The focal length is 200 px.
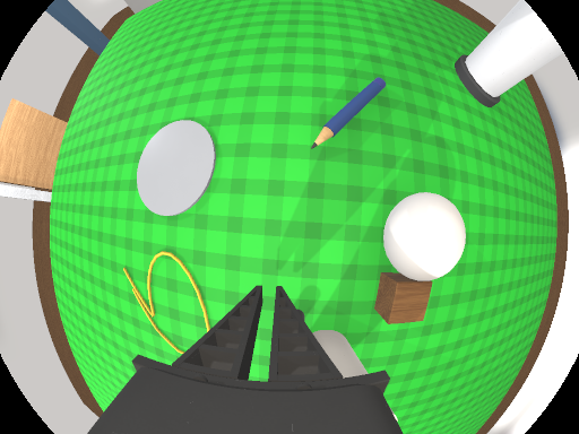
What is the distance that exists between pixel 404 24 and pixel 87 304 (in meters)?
0.674

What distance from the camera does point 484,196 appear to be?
15.4cm

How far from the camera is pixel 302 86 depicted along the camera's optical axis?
0.559ft

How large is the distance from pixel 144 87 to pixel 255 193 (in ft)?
0.782

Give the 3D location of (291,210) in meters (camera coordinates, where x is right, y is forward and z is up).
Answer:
(0.001, 0.166, 0.005)

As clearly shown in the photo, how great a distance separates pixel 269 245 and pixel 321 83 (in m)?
0.168

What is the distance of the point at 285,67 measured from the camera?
173mm

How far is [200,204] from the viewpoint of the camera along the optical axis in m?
0.171

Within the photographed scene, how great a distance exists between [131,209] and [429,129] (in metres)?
0.339

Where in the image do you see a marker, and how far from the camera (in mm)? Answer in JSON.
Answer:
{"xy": [350, 111], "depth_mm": 154}

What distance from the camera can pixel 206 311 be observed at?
165 millimetres

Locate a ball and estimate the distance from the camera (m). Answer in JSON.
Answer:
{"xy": [424, 236], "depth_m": 0.101}

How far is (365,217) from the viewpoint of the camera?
16.3cm

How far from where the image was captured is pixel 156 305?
0.171m

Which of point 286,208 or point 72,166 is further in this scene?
point 72,166

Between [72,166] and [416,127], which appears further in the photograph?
[72,166]

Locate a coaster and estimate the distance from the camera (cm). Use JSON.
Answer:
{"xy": [175, 167], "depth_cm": 17.0}

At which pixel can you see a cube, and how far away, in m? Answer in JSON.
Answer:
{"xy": [402, 298], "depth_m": 0.124}

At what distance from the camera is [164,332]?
0.555 ft

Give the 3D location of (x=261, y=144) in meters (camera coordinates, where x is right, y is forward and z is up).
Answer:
(-0.025, 0.170, 0.066)
